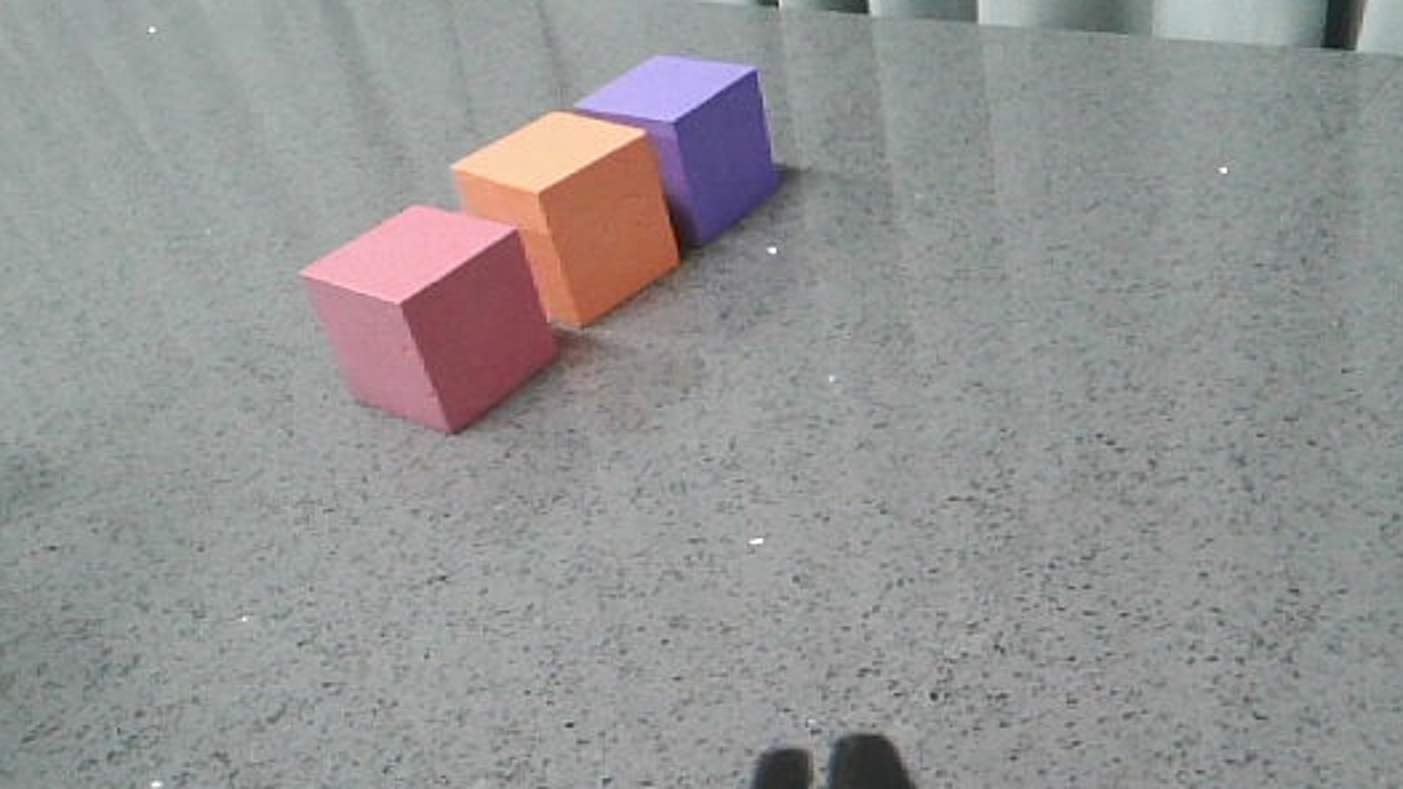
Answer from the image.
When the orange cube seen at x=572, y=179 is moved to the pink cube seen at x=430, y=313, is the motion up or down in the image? down
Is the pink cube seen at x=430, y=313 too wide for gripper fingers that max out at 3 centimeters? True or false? True
